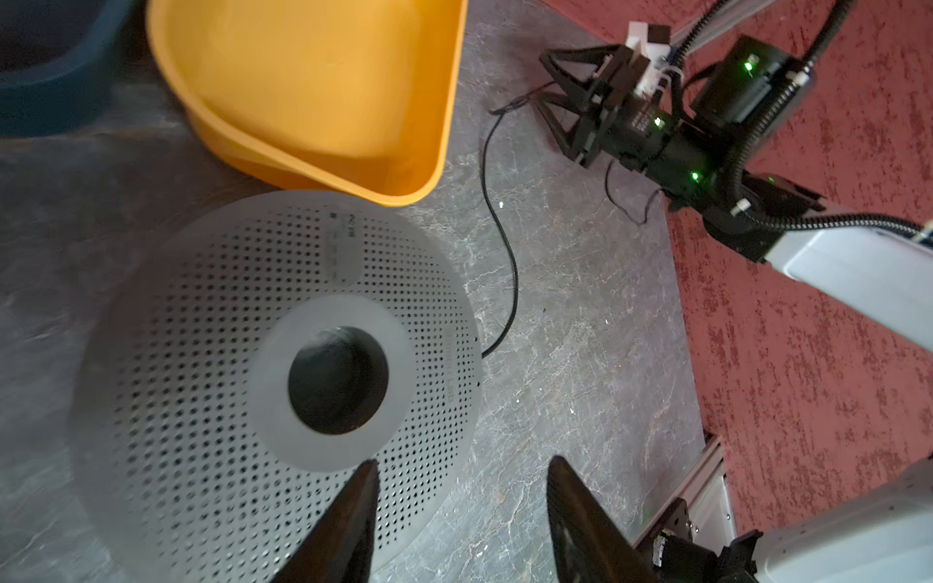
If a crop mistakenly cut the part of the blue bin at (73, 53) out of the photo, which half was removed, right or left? left
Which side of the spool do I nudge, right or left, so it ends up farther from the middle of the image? right
